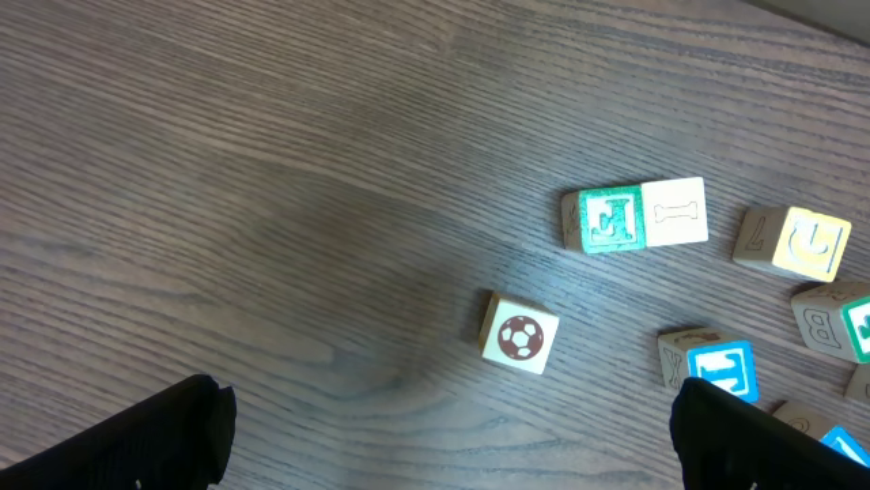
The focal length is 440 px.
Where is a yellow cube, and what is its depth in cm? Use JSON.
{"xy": [793, 238], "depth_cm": 20.8}
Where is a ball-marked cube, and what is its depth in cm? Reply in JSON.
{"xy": [518, 332], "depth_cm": 21.1}
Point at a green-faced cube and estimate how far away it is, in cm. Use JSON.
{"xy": [602, 211], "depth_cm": 20.9}
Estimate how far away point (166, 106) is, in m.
0.241
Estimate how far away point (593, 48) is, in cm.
23.8
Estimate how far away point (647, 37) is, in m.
0.238
